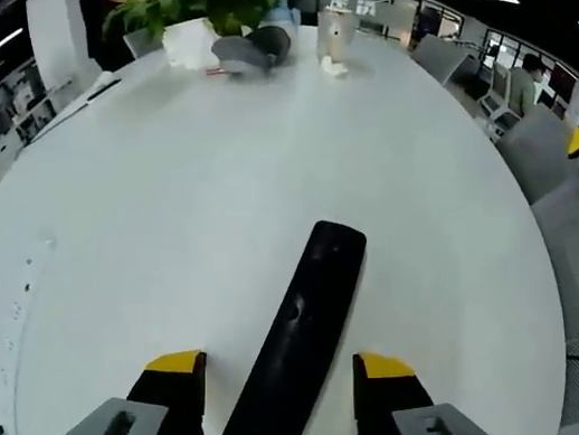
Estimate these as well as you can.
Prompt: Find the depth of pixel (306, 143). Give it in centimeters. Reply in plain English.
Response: Pixel (306, 143) lies at roughly 23.3 cm from the camera.

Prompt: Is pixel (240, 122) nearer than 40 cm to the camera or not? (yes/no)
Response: yes

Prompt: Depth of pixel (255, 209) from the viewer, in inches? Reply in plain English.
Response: Measured from the camera, pixel (255, 209) is 7.0 in away.

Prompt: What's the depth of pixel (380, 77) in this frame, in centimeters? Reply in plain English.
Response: The z-distance from the camera to pixel (380, 77) is 40.4 cm.

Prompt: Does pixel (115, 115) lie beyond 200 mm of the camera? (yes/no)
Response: yes

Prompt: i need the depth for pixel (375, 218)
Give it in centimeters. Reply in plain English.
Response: From the viewpoint of this photo, pixel (375, 218) is 17.7 cm away.

